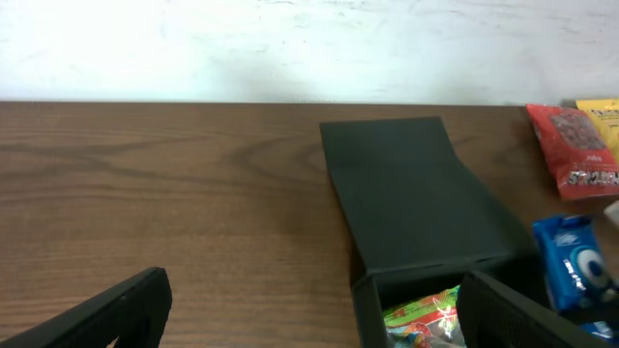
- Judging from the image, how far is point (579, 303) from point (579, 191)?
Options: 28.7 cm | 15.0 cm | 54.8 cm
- 28.7 cm
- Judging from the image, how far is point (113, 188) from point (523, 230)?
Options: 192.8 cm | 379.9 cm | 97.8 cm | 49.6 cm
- 49.6 cm
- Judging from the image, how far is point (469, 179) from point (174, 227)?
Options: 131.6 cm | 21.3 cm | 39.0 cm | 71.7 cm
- 39.0 cm
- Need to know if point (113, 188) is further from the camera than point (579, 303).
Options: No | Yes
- Yes
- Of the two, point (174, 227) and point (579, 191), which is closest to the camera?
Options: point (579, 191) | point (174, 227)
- point (174, 227)
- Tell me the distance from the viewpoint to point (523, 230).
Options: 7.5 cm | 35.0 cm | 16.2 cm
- 35.0 cm
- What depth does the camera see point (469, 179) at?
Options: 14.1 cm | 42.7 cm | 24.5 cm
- 42.7 cm
